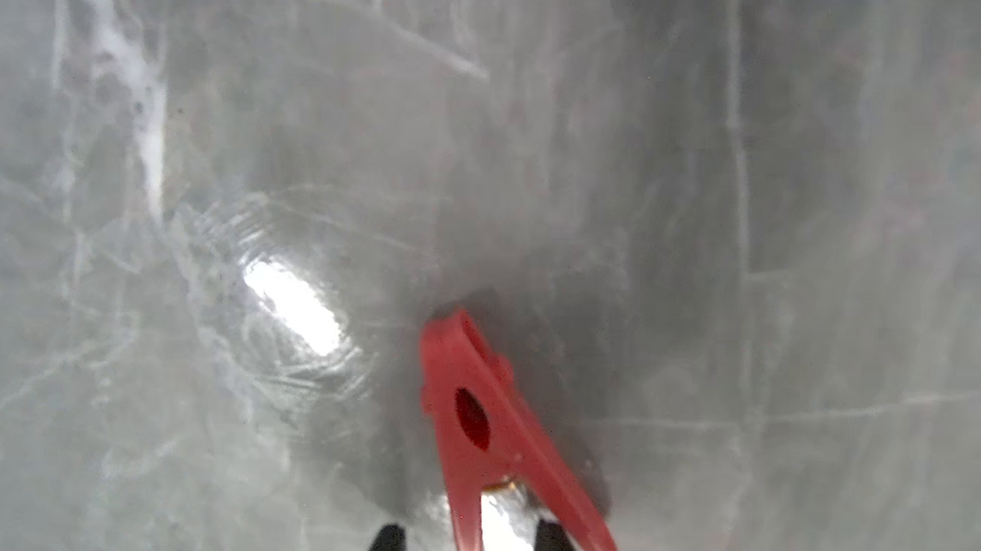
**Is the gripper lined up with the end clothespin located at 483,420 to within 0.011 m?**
no

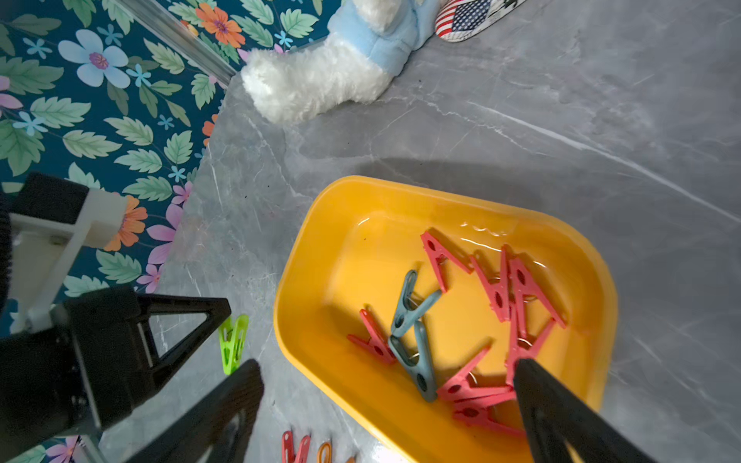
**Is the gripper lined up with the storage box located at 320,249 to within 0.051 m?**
no

